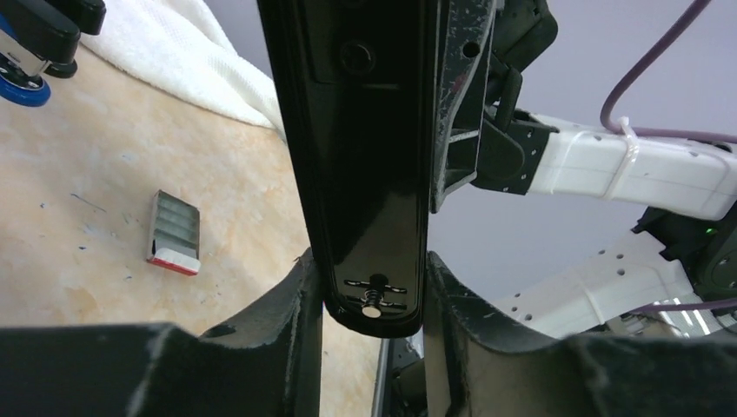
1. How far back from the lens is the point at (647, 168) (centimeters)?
It's roughly 31.3 centimeters from the lens.
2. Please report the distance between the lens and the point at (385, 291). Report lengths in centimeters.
That's 12.0 centimeters.
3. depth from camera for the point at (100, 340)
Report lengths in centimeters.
Somewhere near 3.3 centimeters.
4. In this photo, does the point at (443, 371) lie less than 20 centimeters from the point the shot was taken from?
yep
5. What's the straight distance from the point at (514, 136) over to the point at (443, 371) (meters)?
Estimated: 0.237 meters.
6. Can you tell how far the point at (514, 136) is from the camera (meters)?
Roughly 0.286 meters.
